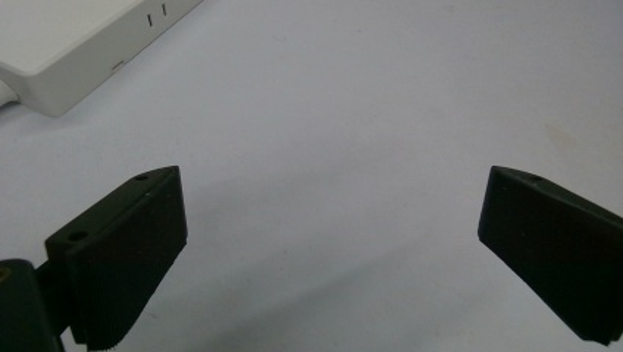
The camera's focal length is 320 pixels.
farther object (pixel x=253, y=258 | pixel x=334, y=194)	pixel x=334, y=194
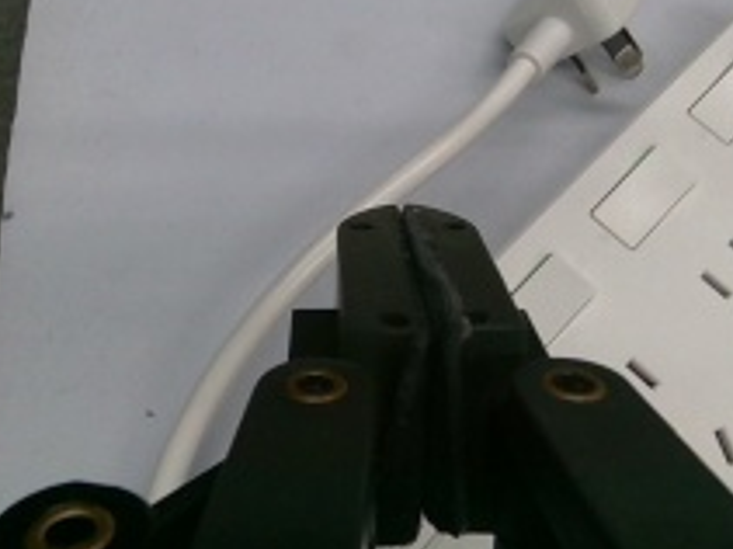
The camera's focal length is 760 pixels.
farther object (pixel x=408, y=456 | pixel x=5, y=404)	pixel x=5, y=404
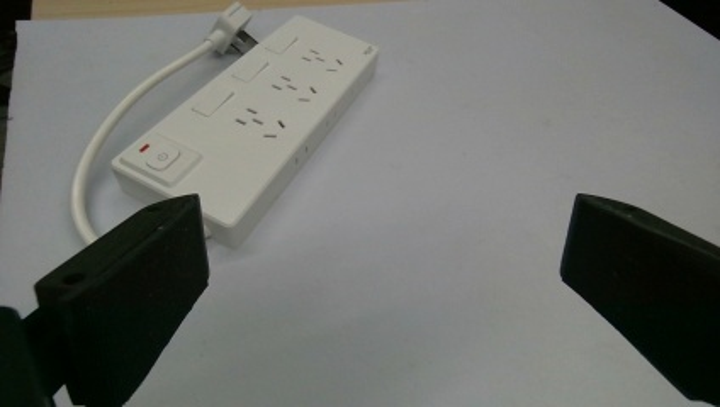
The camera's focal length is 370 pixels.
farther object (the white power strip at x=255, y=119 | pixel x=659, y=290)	the white power strip at x=255, y=119
